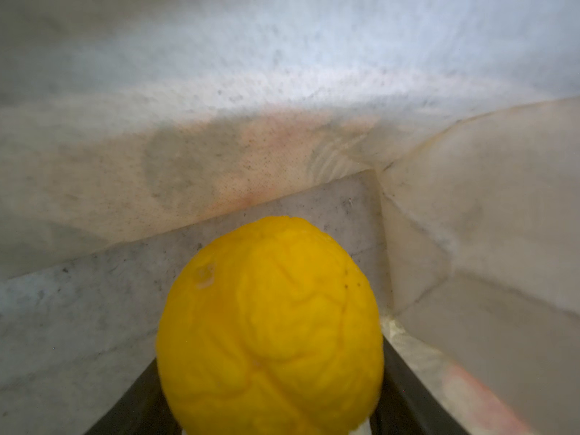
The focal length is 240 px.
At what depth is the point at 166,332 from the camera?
0.202 ft

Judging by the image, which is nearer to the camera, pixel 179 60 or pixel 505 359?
pixel 179 60

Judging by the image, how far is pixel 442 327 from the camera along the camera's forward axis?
0.390 ft

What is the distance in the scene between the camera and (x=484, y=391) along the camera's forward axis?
0.112 metres

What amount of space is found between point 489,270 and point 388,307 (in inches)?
2.62

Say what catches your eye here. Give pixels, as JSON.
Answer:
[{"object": "wrinkled yellow fruit", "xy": [269, 327]}]

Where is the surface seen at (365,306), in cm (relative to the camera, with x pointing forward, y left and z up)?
(6.7, -2.0, -2.2)

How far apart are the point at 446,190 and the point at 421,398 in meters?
0.067

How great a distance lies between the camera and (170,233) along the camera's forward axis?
11.1cm

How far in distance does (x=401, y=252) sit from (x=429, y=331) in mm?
38

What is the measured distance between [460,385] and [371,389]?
8.3 centimetres

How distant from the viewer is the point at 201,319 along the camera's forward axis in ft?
0.192

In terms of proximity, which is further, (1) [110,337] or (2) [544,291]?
(1) [110,337]

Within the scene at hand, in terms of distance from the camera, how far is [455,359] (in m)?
0.120

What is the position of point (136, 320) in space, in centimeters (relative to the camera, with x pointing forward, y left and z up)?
(11.2, 7.3, -4.6)

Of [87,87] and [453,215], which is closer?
[87,87]

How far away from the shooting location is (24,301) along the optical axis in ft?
0.315

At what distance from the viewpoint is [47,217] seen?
0.200 ft
